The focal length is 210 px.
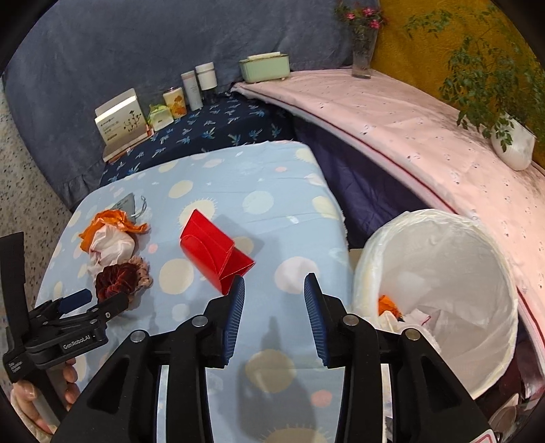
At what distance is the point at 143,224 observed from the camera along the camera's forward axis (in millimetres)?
279

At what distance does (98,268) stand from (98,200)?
0.30 metres

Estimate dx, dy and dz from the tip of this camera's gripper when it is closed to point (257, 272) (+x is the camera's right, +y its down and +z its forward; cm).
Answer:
(-1.9, 1.1, 10.1)

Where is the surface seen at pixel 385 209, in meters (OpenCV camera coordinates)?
(0.325, -0.059, 0.555)

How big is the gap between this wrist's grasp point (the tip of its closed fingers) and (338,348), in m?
0.07

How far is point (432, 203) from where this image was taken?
0.25m

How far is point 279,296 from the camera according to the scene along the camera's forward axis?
20.9 cm

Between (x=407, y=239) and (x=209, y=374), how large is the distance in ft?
0.94

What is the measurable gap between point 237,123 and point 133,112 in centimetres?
48.5

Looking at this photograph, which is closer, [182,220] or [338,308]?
[338,308]

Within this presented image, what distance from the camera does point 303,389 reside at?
0.483 feet

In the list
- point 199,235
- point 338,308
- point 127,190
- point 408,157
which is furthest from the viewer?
point 127,190

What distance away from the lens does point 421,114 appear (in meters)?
0.42

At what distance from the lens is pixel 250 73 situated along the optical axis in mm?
644

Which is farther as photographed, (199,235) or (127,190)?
(127,190)

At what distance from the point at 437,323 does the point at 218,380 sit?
39.2 centimetres

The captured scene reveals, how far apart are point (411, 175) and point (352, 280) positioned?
0.20 metres

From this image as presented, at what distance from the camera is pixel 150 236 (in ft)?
0.94

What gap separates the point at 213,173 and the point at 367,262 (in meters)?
0.29

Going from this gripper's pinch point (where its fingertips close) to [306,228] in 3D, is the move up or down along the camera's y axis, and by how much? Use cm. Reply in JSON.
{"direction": "up", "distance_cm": 3.7}

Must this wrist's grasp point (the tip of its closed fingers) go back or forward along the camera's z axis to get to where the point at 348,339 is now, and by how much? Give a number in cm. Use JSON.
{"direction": "back", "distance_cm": 5.9}

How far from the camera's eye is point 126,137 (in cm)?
62.4

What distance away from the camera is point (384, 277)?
29.5 centimetres

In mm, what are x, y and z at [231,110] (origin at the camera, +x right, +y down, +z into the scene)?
(-160, -440, 683)

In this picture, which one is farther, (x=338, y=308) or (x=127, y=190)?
(x=127, y=190)

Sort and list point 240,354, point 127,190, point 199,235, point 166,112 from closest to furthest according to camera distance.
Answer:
point 240,354 < point 199,235 < point 127,190 < point 166,112

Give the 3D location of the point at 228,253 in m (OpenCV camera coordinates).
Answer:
(-0.043, 0.023, 0.196)
